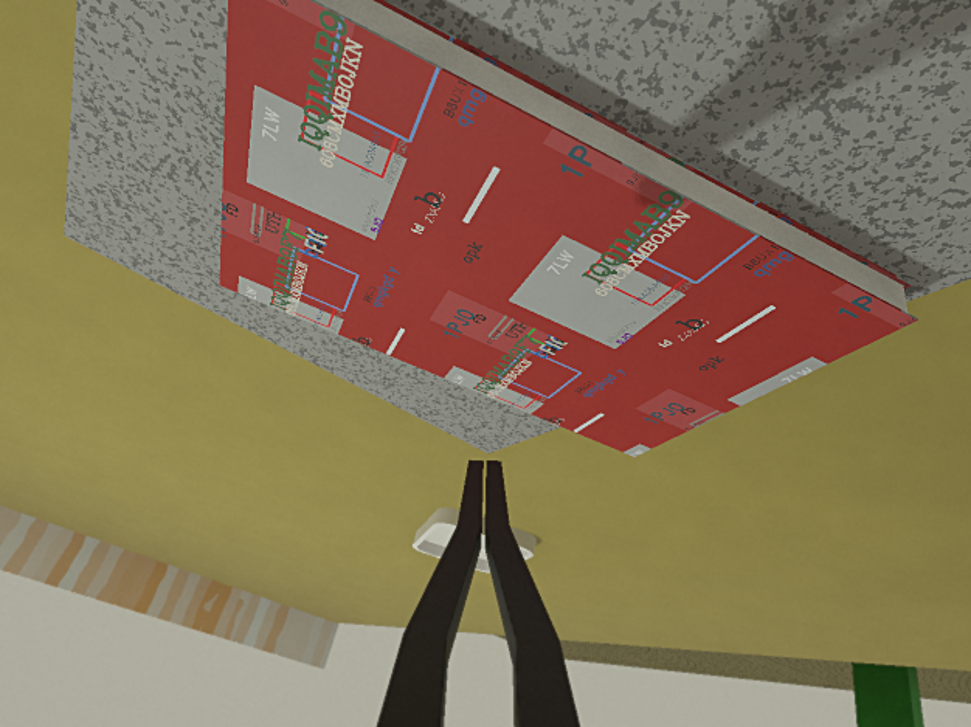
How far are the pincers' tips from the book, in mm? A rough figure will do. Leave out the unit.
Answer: 87
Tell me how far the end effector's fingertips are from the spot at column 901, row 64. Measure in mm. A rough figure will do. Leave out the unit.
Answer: 151
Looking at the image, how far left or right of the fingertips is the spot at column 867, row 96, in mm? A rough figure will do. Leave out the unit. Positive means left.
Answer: -99
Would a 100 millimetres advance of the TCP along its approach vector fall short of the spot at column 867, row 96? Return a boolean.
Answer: false
